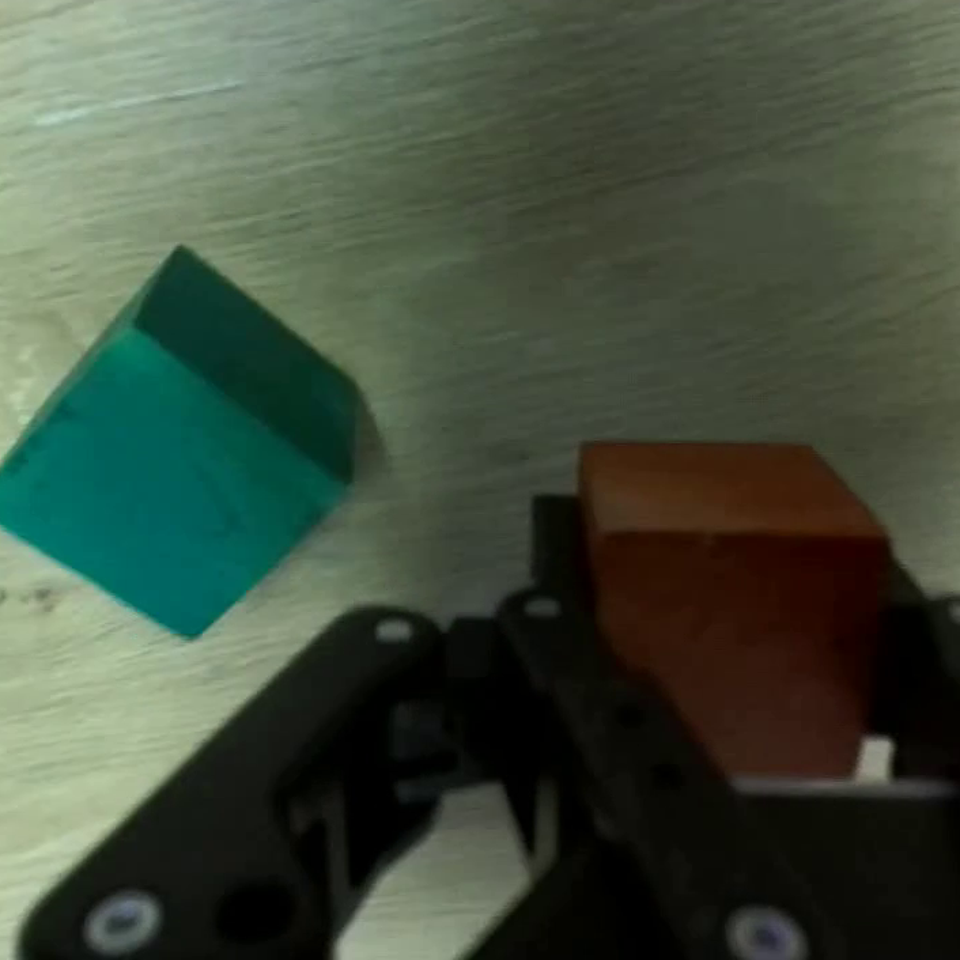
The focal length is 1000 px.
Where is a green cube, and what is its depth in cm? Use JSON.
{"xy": [174, 472], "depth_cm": 18.5}
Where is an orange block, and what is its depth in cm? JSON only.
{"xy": [736, 540], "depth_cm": 13.5}
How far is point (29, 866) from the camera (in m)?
0.300
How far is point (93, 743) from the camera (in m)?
0.281
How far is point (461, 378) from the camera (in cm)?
23.8
